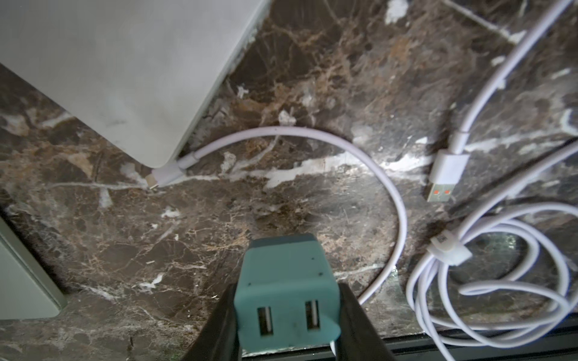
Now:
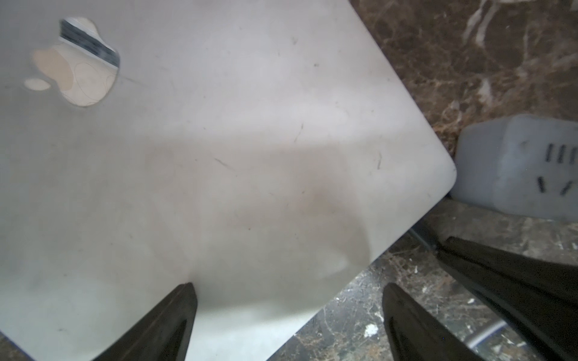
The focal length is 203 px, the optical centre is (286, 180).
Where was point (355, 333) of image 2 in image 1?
[371, 18]
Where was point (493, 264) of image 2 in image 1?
moved
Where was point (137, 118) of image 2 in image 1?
out of view
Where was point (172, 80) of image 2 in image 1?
out of view
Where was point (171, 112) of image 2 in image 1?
out of view
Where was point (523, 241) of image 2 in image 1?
out of view
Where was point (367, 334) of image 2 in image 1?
[390, 18]
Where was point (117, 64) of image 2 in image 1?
out of view
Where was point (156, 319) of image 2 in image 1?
on the gripper
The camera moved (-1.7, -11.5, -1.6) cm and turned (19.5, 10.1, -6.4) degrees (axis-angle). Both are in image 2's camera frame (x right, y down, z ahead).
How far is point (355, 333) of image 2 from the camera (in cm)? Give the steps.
In image 1: (371, 18)
Lens distortion: small, but non-square pixels can throw off triangulation
Depth ≈ 12.3 cm
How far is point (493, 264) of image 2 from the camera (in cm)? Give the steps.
In image 1: it moved, so can't triangulate
Depth ≈ 8.9 cm
